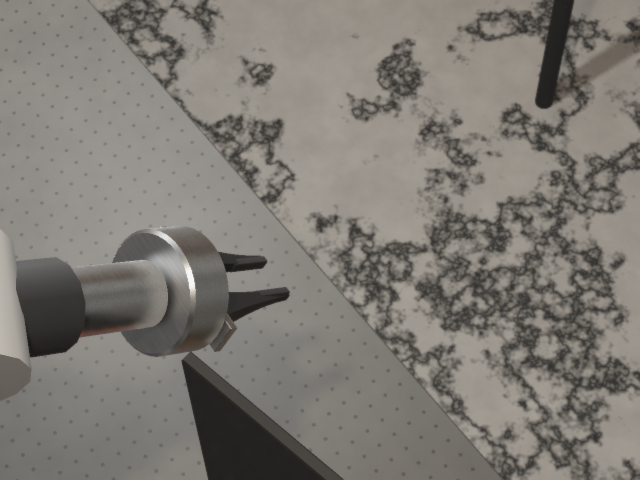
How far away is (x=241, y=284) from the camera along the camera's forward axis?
4.885 feet

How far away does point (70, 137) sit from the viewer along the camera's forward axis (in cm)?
156.4

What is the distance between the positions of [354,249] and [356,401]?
97.9 centimetres

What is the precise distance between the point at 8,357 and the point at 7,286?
44 millimetres

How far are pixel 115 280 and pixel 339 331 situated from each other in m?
0.51

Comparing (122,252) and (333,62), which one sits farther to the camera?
(333,62)

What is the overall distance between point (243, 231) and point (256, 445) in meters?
0.56

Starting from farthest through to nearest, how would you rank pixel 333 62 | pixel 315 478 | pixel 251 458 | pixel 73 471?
pixel 333 62 → pixel 73 471 → pixel 251 458 → pixel 315 478

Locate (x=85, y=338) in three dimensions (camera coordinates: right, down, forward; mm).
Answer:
(-211, 89, 1466)

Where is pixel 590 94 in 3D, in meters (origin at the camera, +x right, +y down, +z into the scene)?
(0.419, -0.225, 2.524)

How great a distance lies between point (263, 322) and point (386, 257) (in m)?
0.94

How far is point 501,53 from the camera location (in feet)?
8.40

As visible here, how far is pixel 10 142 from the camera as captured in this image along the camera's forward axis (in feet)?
5.12

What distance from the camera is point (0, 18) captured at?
5.344 ft

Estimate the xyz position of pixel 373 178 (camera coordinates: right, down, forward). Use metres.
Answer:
(0.081, -0.093, 2.460)

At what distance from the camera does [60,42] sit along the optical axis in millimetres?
1615

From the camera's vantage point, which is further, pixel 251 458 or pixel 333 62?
pixel 333 62

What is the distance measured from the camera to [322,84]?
2.54m

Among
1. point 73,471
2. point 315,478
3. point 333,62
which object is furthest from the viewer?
point 333,62

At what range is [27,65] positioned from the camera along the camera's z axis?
1.60m

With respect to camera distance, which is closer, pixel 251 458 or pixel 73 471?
pixel 251 458

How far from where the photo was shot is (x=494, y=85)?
8.313 feet

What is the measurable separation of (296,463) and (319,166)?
61.27 inches
